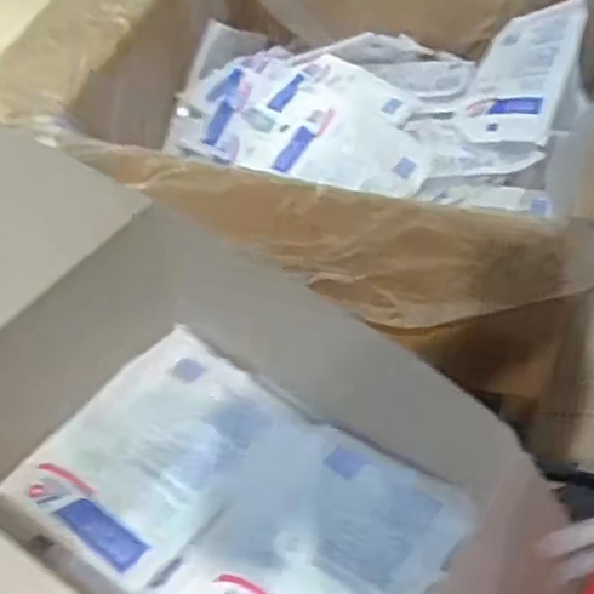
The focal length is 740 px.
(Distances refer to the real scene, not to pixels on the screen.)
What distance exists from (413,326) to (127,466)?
0.361 m

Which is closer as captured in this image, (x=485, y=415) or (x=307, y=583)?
(x=485, y=415)

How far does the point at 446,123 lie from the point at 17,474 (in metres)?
0.638

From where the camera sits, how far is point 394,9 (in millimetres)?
1047

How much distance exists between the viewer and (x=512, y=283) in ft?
2.304

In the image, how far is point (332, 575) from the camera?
1.435 ft

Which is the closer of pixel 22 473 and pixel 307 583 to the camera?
pixel 307 583

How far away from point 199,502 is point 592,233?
1.397ft

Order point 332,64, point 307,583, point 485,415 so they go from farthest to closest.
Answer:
point 332,64 > point 307,583 > point 485,415

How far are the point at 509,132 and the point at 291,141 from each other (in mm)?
244

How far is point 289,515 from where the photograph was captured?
47.0 centimetres

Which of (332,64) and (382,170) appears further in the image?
(332,64)

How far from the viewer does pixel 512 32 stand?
0.963 meters

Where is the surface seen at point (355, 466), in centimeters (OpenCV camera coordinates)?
(3.9, 11.5, 49.4)

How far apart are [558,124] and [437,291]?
0.270 m

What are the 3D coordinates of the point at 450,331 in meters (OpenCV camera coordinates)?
(0.157, 0.036, 0.751)

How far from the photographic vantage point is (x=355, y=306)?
0.783 metres

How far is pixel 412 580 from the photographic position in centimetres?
43.2

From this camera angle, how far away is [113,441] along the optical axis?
510 mm

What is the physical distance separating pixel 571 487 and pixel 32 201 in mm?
408

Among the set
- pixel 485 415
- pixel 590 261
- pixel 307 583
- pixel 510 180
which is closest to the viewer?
pixel 485 415

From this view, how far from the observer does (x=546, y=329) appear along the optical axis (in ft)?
2.397

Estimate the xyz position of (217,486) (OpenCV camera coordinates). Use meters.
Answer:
(-0.052, 0.126, 0.488)
